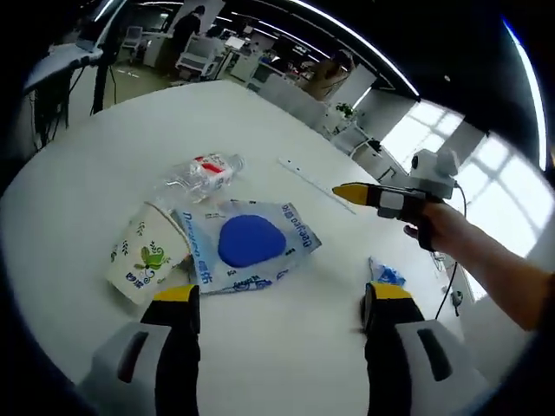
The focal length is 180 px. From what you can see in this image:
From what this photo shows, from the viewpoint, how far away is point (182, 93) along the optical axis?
44.9 centimetres

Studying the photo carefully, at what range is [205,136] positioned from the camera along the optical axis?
0.365 metres

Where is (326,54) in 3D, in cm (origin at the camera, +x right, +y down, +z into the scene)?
(125.6, -436.8, 377.2)

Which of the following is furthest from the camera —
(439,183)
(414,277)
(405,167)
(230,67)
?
(230,67)

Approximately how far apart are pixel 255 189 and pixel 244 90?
31.05 inches

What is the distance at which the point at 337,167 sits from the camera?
0.744 meters

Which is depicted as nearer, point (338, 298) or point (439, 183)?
point (439, 183)

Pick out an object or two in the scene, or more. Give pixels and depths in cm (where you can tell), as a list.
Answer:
- crushed clear bottle (200, 173)
- paper cup (143, 259): 11.2 cm
- flat pouch (247, 246): 24.0 cm
- table (95, 173)
- small blue wrapper (385, 276): 37.5 cm

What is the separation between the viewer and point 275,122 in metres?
0.690

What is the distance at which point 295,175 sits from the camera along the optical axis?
0.472m

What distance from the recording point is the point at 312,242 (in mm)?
303

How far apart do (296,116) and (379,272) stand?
3.281ft

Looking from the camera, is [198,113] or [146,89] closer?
[198,113]

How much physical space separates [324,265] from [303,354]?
16.8cm

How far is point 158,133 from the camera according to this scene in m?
0.284

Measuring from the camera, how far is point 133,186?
19.4 cm

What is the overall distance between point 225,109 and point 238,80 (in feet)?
15.520

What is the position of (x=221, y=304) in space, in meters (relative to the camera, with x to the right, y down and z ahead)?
(-0.069, 0.111, 0.177)
